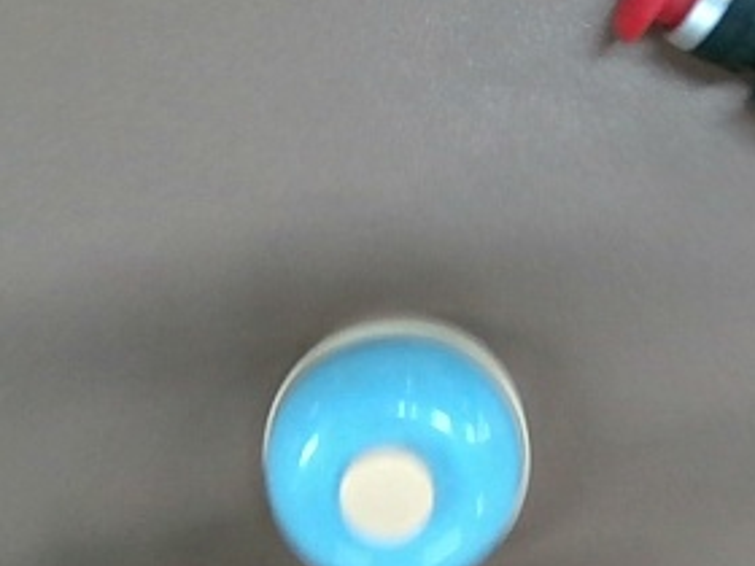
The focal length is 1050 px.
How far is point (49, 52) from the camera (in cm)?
24.2
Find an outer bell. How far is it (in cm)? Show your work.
Pixel: (395, 456)
Endpoints: (265, 458), (527, 458)
Apparent size = 527 - 265 = 262 px
Actual size ≈ 5.8 cm
Distance from the camera = focal length * actual size / apparent size = 1050 * 5.8 / 262 = 23.2 cm
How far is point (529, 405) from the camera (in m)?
0.253
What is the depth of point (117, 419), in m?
0.254
